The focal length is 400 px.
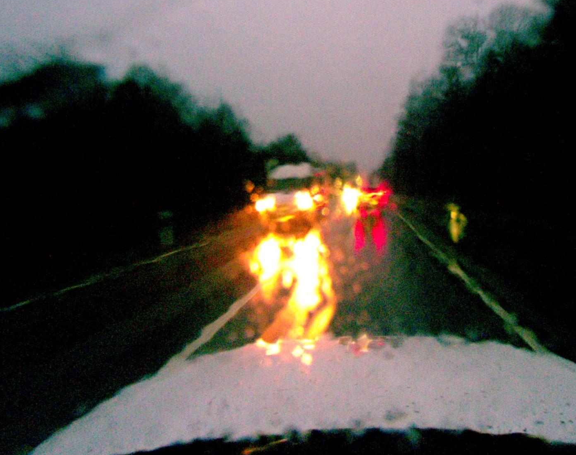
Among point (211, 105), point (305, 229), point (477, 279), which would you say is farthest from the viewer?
point (211, 105)

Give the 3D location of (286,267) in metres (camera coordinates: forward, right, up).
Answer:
(8.27, 0.01, -0.78)

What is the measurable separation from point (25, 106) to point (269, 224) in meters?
11.5

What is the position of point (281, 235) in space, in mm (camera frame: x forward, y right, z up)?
(17528, -214, -305)

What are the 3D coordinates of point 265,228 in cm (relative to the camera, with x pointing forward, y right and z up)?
(1749, -87, 0)

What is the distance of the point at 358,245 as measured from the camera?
21.1m

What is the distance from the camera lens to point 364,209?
21.1m

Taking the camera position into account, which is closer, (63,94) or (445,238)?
(445,238)

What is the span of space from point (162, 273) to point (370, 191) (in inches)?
471

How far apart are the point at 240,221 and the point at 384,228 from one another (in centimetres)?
733

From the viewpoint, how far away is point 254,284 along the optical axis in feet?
21.5

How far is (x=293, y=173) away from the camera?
18.8 meters

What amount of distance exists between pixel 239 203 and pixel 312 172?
1591cm

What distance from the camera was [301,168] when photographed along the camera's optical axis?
18.9 m

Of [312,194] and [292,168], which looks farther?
[292,168]

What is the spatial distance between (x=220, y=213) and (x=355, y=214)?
1445 cm

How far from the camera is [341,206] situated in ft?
70.0

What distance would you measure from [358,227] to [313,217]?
4.49 metres

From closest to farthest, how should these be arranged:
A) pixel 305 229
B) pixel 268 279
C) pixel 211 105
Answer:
pixel 268 279 → pixel 305 229 → pixel 211 105

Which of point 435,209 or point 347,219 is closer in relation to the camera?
point 435,209

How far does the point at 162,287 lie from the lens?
12395 mm

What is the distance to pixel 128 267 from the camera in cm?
977

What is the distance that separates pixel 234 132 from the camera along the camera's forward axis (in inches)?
1486
